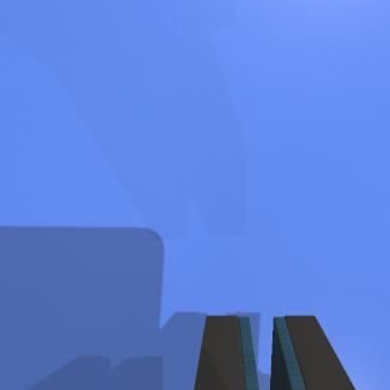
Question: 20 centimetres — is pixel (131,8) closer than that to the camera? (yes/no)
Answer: yes

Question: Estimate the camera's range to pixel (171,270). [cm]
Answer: roughly 11.6 centimetres

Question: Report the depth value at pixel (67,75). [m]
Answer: roughly 0.104 metres

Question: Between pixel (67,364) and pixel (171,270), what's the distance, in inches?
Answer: roughly 1.6 inches

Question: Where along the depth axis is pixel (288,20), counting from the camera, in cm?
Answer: roughly 10.0 centimetres

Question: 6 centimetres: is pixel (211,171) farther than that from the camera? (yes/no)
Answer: yes

